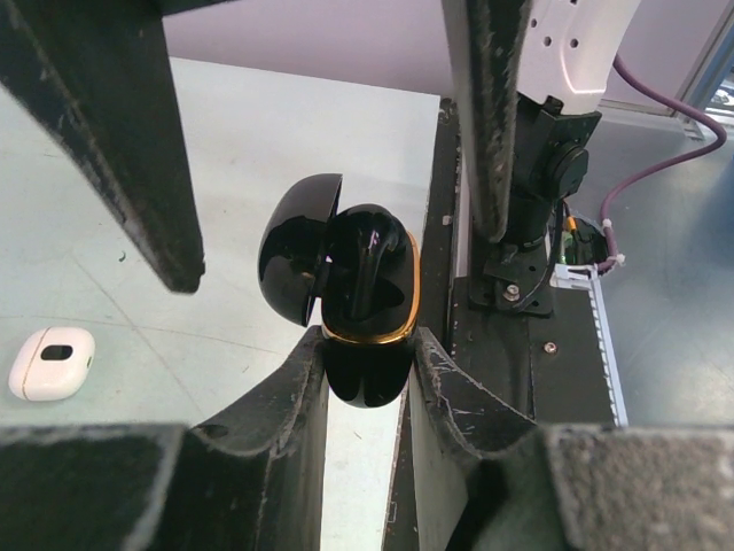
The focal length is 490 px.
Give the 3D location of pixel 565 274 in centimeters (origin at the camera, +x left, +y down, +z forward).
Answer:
(-17.9, -0.1, 43.6)

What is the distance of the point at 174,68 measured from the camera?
2.136ft

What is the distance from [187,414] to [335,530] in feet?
0.408

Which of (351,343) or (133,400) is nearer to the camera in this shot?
(351,343)

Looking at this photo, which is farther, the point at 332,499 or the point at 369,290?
the point at 332,499

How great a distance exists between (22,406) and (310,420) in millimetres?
332

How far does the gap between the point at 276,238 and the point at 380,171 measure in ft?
1.425

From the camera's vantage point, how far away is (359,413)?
342 mm

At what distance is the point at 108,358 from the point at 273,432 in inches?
13.14

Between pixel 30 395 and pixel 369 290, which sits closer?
pixel 369 290

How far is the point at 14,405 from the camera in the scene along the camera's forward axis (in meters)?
0.330

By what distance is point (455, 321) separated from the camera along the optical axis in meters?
0.396

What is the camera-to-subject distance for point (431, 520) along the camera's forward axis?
3.26 inches

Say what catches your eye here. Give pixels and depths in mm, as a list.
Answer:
- black case [362, 304]: 107 mm

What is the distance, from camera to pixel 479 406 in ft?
0.285

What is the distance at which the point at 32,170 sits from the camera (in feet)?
1.615

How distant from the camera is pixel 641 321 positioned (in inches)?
16.11

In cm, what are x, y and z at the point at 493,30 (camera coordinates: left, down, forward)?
(-2.3, -4.4, 8.7)
